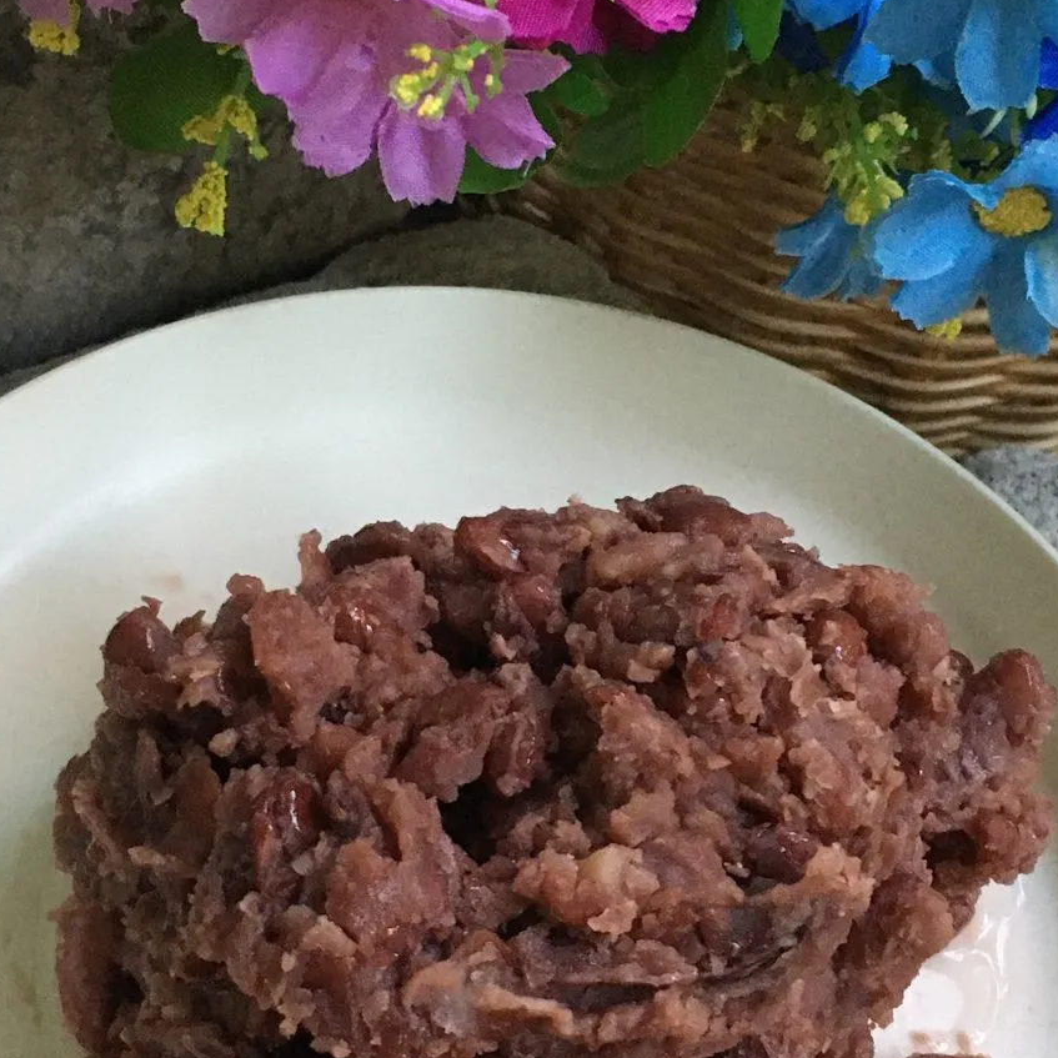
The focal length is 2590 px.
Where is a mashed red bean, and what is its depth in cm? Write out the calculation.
Location: (545, 967)
Edges: (65, 982), (1032, 862)
Apparent size = √((1032 - 65)² + (982 - 862)²) = 974 px
Real size ≈ 13.2 cm
Distance from the camera = focal length · real size / apparent size = 2590 · 13.2 / 974 = 35.1 cm
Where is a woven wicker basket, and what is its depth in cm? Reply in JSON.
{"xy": [862, 345], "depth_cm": 47.4}
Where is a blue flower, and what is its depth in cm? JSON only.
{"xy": [1016, 244], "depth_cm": 39.0}
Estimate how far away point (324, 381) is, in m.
0.45
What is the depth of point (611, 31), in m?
0.38
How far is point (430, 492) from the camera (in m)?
0.45
